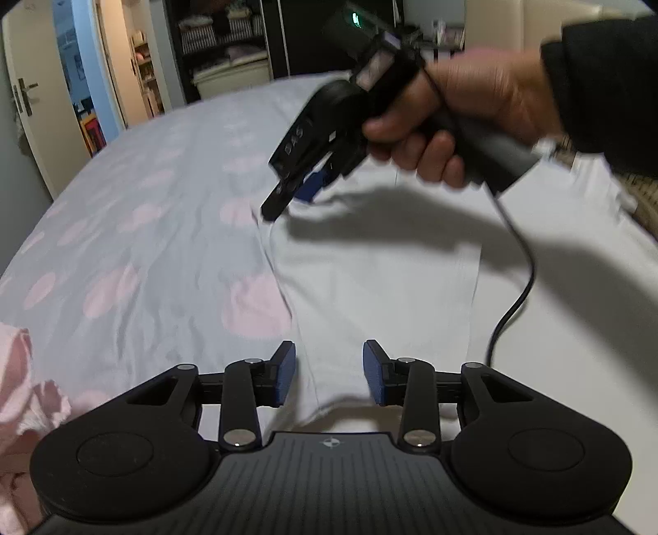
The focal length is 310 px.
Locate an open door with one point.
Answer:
(24, 103)

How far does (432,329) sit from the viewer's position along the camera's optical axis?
0.629ft

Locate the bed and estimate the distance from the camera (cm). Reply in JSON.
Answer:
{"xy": [156, 230], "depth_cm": 32.2}

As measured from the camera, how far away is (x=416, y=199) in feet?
1.02

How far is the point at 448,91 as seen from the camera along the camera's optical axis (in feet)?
0.53

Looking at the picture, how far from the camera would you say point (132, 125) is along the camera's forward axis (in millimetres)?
2609

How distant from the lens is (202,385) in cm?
8.9

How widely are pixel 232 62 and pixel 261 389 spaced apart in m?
2.42

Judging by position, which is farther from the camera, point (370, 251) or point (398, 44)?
point (370, 251)

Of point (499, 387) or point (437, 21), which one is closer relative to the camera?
point (499, 387)

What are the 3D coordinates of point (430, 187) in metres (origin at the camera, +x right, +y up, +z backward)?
(0.114, 0.101, -0.328)

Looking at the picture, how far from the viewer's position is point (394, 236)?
0.879 ft

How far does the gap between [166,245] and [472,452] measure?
324 millimetres

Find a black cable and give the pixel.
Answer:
(524, 296)

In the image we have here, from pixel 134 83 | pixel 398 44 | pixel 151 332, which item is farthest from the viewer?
pixel 134 83

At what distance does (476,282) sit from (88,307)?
1.166 feet

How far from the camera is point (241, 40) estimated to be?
171.0cm

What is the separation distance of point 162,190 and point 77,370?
31.3cm

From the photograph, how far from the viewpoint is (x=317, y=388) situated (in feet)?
0.56

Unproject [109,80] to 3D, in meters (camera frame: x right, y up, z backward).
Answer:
(-2.273, 2.014, -2.049)
